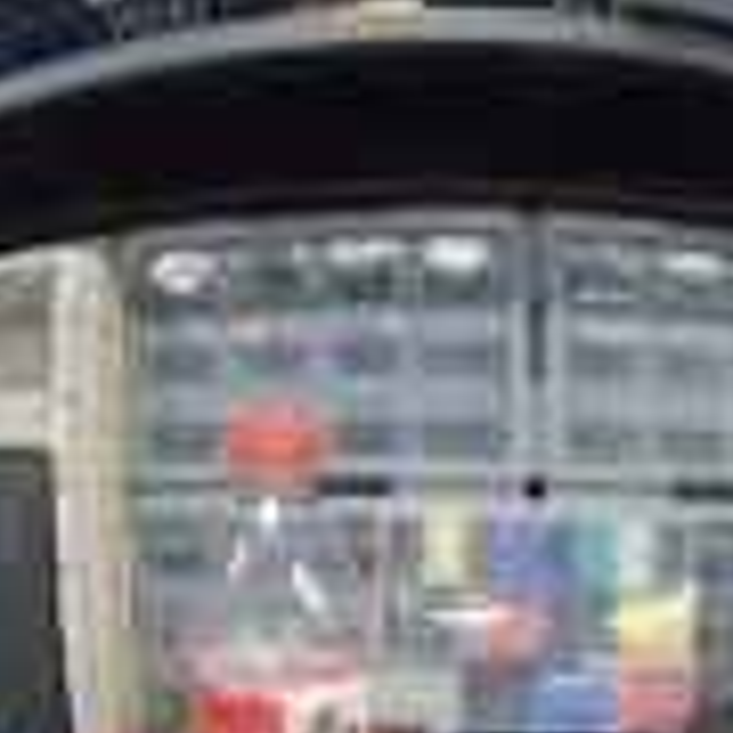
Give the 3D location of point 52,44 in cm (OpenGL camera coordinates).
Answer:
(-31.5, 36.1, -63.6)

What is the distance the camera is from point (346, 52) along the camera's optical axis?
430mm

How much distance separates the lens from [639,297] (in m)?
0.552

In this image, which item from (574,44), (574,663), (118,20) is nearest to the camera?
(574,44)

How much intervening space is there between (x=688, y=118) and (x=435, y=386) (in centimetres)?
29.1

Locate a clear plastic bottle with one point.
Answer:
(289, 728)

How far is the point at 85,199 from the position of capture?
644 millimetres

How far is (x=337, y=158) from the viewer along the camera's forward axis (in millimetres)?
587

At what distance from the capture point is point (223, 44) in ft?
1.403

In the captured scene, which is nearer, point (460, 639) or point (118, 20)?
point (460, 639)

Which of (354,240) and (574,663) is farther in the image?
(354,240)

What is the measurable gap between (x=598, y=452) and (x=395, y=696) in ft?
0.804

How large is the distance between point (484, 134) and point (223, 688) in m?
0.448

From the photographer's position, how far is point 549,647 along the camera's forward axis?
0.462 m

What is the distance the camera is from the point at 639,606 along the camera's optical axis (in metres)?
0.461

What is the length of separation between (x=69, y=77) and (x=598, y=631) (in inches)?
21.41

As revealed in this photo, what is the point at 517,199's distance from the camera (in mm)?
639

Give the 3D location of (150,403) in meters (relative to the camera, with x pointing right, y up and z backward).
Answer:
(-0.179, -0.025, -0.577)
